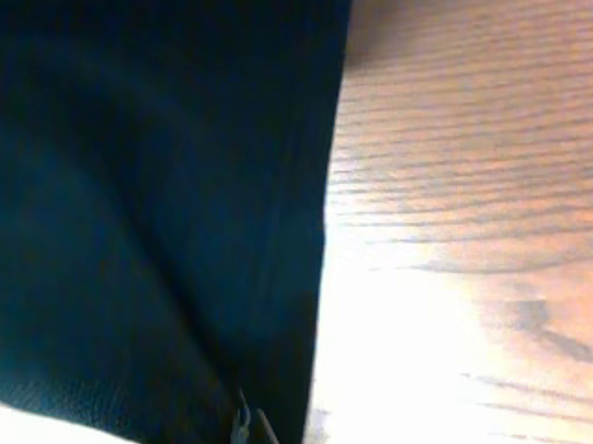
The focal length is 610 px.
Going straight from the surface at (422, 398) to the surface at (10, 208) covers twenty-three centimetres.
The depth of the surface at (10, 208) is twenty-eight centimetres.
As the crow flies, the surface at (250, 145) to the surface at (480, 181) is ten centimetres.
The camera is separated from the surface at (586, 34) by twenty-six centimetres.
